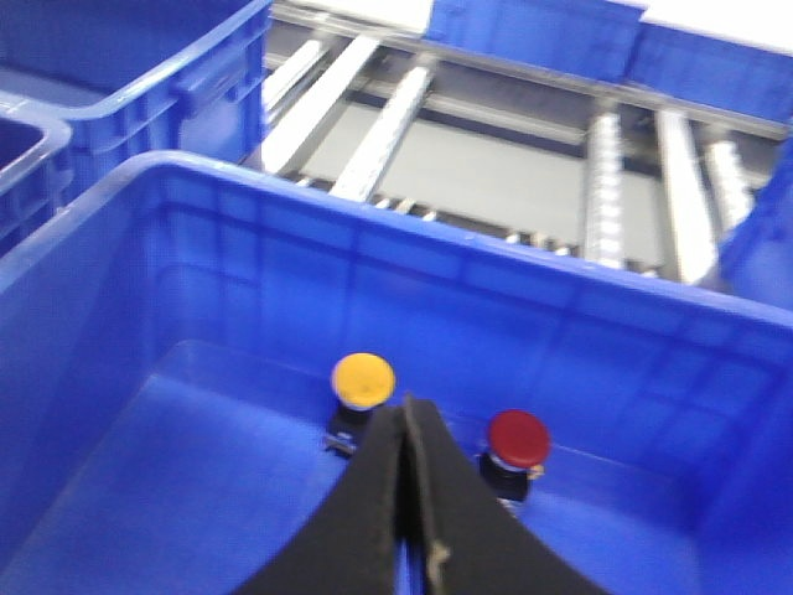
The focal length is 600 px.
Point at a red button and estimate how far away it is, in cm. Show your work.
Location: (518, 439)
Edge pixels: (488, 438), (549, 438)
Apparent span = 549 - 488 = 61 px
Actual span ~ 3.6 cm
Depth = focal length * actual span / apparent span = 600 * 3.6 / 61 = 35.4 cm
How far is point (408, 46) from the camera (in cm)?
86.5
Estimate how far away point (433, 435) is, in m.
0.098
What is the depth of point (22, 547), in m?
0.336
